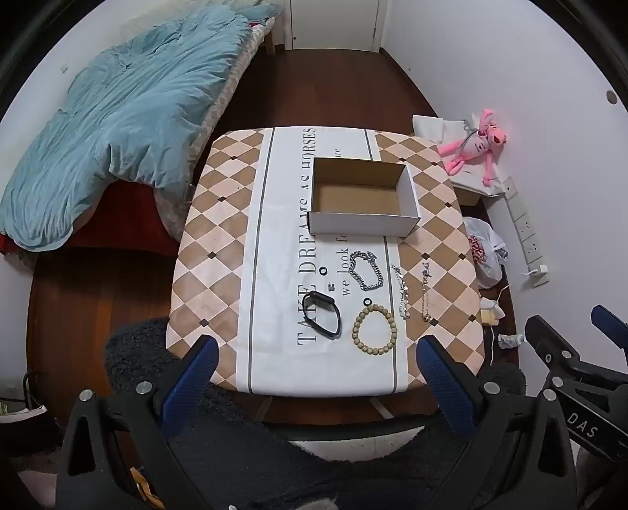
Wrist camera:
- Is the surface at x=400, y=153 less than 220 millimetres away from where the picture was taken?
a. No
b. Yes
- a
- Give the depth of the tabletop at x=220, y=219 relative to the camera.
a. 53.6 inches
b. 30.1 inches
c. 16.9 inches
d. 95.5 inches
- c
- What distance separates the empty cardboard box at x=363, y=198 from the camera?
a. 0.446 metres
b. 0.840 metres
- a
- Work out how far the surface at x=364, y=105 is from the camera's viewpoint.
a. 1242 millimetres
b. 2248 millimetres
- a
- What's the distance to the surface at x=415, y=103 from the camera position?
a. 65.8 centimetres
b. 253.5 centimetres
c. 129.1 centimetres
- c
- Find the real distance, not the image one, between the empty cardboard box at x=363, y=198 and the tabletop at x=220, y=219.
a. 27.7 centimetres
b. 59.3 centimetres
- a
